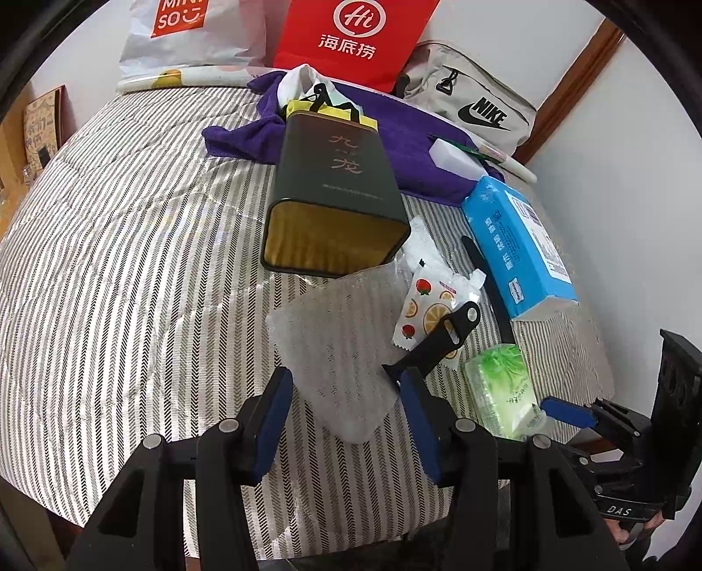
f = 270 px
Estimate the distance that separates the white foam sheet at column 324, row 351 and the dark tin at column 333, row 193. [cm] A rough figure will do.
I'd say 9 cm.
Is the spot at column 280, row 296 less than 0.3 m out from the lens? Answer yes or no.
yes
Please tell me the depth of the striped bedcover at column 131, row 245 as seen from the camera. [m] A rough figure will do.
The depth is 0.14 m.
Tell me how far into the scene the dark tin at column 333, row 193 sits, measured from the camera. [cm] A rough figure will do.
It's about 13 cm away.
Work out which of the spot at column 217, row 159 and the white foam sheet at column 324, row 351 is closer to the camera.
Should be the white foam sheet at column 324, row 351.
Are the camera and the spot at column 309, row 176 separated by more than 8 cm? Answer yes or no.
yes
